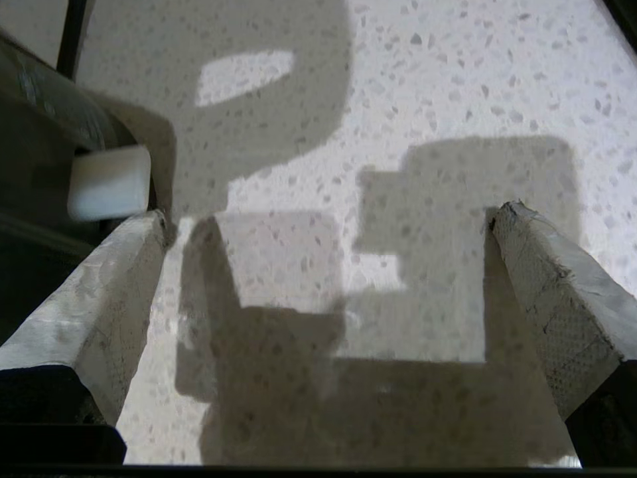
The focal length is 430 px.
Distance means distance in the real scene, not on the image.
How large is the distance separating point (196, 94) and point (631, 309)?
152mm

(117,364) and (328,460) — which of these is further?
(328,460)

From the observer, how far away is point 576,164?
0.131 meters

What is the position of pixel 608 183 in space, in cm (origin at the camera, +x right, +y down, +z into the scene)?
(8.3, -1.6, 12.8)

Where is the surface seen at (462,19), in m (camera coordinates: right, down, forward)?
(0.049, -0.076, 0.152)

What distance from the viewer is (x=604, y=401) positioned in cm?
8.1

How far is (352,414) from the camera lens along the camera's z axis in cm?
12.6

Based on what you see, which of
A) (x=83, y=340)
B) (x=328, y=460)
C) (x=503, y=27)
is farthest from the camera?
(x=503, y=27)

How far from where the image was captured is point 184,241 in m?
0.152

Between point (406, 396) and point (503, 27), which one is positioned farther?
point (503, 27)

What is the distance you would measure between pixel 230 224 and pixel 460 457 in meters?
0.101

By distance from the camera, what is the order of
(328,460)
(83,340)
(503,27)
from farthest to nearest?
(503,27) → (328,460) → (83,340)

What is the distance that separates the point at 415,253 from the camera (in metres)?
0.135

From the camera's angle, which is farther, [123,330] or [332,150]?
[332,150]

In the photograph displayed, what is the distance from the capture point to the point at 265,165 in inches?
6.04

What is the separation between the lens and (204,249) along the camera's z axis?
15.0 centimetres

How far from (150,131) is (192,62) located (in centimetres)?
3.3

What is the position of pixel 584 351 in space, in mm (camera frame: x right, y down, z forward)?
(52, 22, 87)

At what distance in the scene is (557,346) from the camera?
9.7cm

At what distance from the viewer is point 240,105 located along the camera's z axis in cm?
16.1

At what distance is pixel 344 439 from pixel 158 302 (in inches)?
3.03

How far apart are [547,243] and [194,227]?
0.110 m

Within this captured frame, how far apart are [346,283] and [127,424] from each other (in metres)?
0.086
